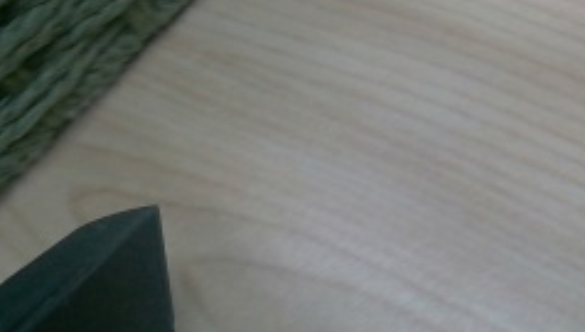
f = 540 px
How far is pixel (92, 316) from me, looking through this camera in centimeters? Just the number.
7.0
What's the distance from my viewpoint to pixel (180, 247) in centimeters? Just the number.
10.8
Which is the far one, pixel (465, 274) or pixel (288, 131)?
pixel (288, 131)
